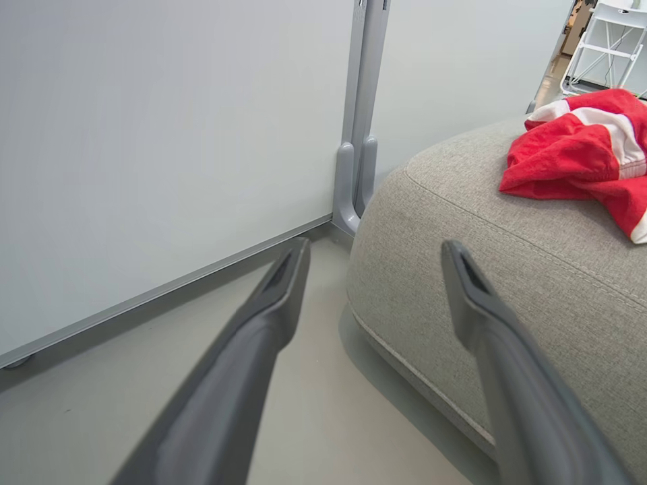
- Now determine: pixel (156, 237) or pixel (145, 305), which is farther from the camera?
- Pixel (145, 305).
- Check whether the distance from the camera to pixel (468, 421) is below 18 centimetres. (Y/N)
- N.
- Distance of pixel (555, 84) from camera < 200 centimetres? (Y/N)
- N.
